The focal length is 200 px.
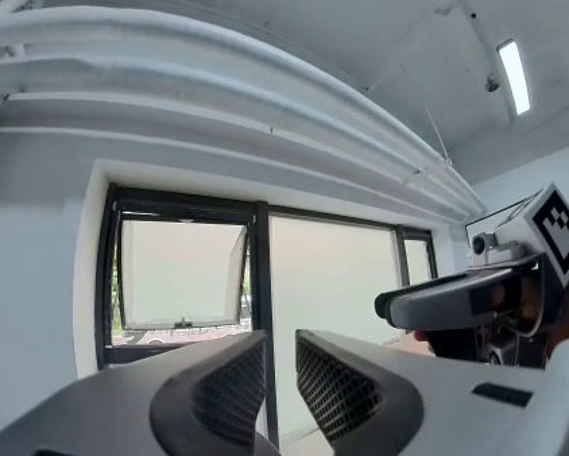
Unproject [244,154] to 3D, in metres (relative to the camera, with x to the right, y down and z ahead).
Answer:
(-0.223, -0.416, 1.103)

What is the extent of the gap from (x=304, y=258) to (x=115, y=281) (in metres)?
1.307

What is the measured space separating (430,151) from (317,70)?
1.019 m

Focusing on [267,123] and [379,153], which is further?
[379,153]

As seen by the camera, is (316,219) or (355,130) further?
(316,219)

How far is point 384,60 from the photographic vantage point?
1.638m

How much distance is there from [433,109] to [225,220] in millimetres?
3054

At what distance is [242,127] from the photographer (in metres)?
1.018

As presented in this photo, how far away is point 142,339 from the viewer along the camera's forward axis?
3.511 feet

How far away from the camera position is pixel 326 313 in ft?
5.019

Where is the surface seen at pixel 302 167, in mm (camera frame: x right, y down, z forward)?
(118, -389, 1286)

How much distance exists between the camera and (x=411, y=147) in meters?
1.115

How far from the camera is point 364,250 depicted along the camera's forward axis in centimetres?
191.5

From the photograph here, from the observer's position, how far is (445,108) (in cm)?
217.6

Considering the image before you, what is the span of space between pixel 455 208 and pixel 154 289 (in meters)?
3.563

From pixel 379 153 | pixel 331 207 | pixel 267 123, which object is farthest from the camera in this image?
pixel 331 207

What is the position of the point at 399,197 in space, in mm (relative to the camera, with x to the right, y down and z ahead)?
(1124, -302, 1833)

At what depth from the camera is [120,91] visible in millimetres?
593

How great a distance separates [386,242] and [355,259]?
0.580 metres

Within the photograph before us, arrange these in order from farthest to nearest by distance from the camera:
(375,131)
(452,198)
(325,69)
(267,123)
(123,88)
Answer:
1. (452,198)
2. (325,69)
3. (375,131)
4. (267,123)
5. (123,88)

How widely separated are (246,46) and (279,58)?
130mm

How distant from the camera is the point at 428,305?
120mm

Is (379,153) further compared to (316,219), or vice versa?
(316,219)
